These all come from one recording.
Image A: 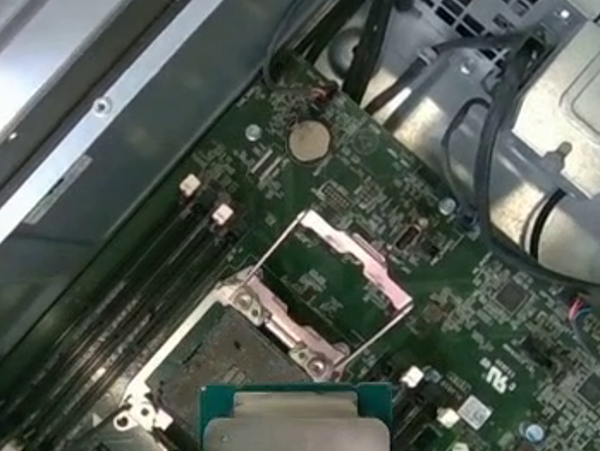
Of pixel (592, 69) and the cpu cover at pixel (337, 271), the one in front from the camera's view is pixel (592, 69).
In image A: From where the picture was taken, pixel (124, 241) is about 13 inches away.
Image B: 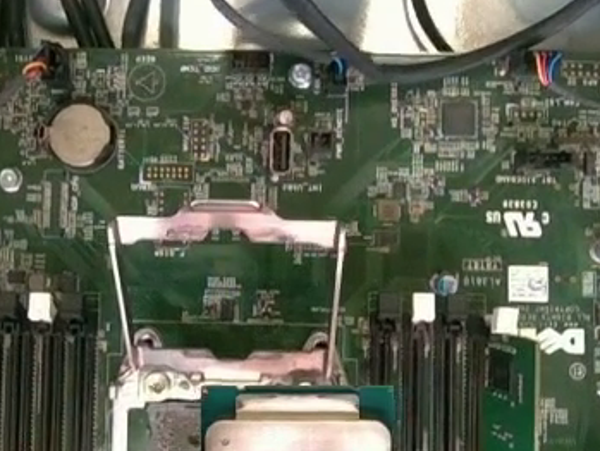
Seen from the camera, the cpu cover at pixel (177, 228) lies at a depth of 9 inches.
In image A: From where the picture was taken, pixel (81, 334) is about 13 inches away.
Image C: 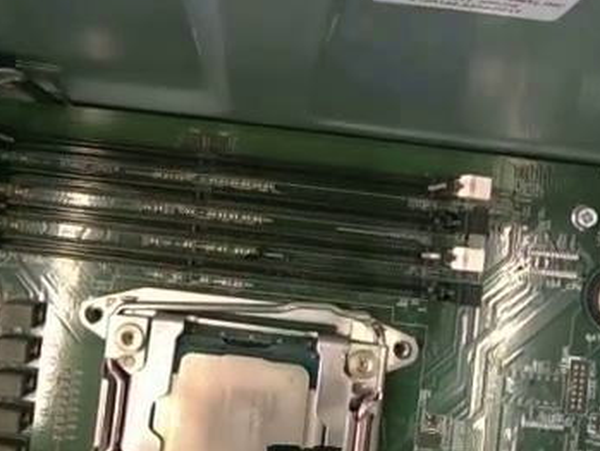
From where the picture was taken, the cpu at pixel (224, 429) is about 8 inches away.
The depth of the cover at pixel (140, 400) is 8 inches.
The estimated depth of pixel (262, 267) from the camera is 8 inches.
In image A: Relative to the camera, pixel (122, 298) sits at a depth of 13 inches.
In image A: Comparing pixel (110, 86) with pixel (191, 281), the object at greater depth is pixel (191, 281).
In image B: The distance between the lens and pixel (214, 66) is 9 inches.
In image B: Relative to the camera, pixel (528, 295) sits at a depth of 9 inches.
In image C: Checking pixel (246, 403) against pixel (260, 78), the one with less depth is pixel (260, 78).
